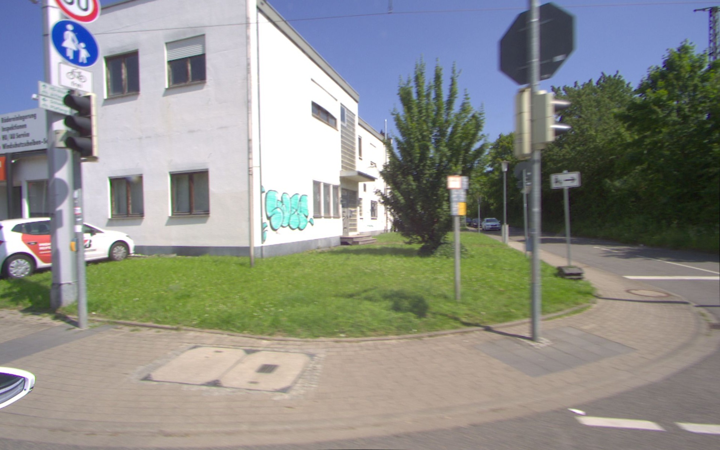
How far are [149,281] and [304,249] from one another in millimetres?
7853

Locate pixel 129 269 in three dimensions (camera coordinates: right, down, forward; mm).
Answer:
(-5314, 843, 8487)

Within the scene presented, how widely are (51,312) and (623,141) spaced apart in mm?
32781

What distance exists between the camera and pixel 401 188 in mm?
11985

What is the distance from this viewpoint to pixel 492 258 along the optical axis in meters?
12.2

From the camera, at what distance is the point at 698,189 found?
19529 millimetres

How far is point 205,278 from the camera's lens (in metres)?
7.48

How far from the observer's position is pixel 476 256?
12.1 metres

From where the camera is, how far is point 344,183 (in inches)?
754

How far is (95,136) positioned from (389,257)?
8014mm

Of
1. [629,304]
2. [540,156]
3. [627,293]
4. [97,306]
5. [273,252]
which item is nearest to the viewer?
[540,156]

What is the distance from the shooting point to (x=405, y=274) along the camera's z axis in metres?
8.37

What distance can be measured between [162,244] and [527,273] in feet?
38.4

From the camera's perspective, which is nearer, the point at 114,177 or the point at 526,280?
the point at 526,280

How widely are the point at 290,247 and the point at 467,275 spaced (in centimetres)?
759

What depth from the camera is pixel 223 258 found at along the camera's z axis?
34.6ft

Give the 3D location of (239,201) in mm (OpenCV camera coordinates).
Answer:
(-3897, -943, 11839)

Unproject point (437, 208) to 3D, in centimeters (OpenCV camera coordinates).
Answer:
(249, -72, 1184)

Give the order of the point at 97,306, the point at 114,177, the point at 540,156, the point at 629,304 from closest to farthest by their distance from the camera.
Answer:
1. the point at 540,156
2. the point at 97,306
3. the point at 629,304
4. the point at 114,177

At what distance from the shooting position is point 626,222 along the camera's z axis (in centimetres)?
2427

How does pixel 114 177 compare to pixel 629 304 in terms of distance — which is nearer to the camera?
pixel 629 304

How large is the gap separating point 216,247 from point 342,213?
7.73 metres

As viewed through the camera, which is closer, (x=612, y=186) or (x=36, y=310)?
(x=36, y=310)
